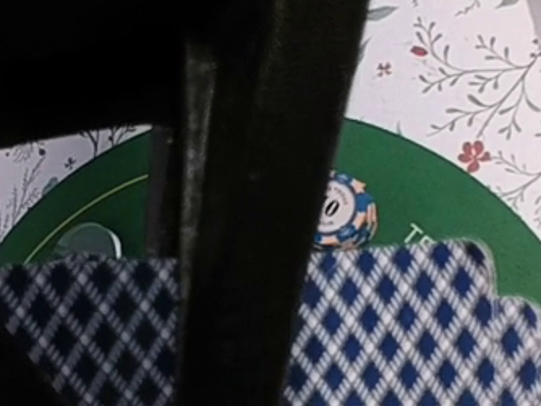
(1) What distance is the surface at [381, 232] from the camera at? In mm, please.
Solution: It's about 297 mm away.
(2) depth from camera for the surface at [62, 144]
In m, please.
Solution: I'd estimate 0.412 m.
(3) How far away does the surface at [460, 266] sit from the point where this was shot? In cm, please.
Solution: 6.2 cm from the camera.
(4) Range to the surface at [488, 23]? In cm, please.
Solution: Maybe 32.1 cm.
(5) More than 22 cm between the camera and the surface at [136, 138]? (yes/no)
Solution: yes
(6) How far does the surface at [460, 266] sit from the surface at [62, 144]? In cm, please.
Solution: Roughly 40.0 cm in a straight line.
